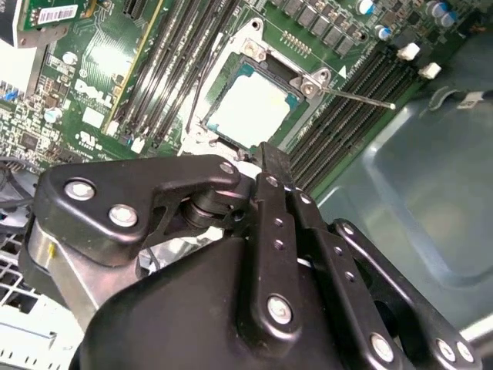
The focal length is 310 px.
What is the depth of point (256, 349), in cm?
5.9
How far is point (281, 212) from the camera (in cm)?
10.1
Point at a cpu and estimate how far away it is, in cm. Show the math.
Location: (251, 108)
Opposite edges: (232, 139), (271, 83)
Size in pixels = sqrt((271 - 232)^2 + (139 - 83)^2) = 68 px
True size: about 4.8 cm
Depth = focal length * true size / size in pixels = 310 * 4.8 / 68 = 21.9 cm
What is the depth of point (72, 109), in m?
0.220
